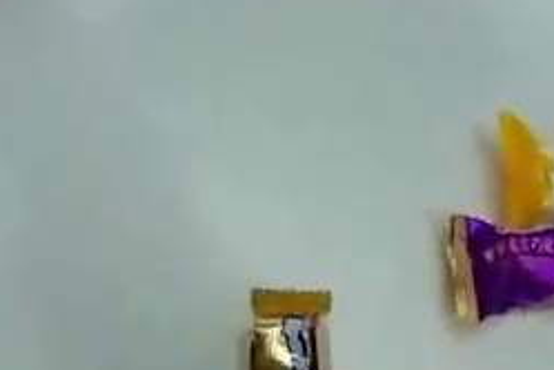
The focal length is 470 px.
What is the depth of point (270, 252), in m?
0.18
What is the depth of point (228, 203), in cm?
19.5
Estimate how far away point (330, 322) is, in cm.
17.0
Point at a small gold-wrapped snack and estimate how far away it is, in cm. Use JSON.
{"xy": [283, 313], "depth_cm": 15.6}
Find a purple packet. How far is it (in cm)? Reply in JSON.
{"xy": [550, 266], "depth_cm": 15.1}
